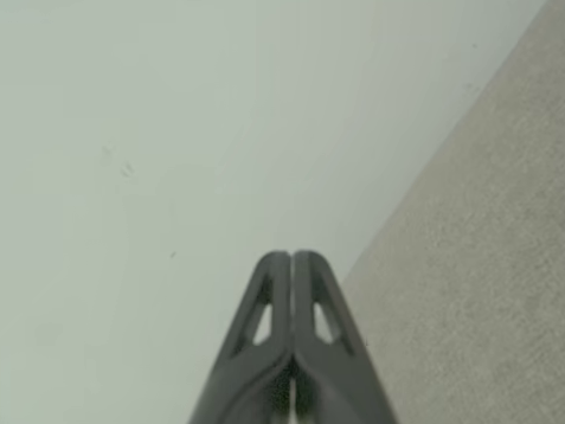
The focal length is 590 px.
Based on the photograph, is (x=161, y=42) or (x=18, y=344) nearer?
(x=161, y=42)

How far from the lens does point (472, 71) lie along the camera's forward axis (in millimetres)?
604

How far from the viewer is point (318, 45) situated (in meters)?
0.602

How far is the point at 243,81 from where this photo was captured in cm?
63.1

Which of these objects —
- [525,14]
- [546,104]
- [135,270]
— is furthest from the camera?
[135,270]

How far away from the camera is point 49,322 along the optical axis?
88.6 cm

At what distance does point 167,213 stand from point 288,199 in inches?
6.24

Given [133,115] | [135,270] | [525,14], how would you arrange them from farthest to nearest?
[135,270] > [133,115] > [525,14]

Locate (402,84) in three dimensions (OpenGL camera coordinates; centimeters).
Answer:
(12.7, 13.6, -61.8)

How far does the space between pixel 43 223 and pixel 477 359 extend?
0.644 m

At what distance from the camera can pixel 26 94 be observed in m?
0.666

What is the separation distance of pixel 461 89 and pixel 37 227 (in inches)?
22.28

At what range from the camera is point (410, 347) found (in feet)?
1.158

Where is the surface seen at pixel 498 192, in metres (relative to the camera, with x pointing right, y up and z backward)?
(0.124, 0.012, -0.332)

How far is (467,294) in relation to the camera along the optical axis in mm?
317

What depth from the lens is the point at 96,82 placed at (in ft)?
2.126

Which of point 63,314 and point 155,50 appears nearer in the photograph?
point 155,50

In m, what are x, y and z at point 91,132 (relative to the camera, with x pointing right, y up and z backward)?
(-0.225, 0.095, -0.686)

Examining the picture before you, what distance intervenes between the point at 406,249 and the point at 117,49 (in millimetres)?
391

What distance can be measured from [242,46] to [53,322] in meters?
0.539

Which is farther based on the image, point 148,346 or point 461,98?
point 148,346

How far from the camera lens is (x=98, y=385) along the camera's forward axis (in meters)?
0.967

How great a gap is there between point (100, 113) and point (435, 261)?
45.5 cm
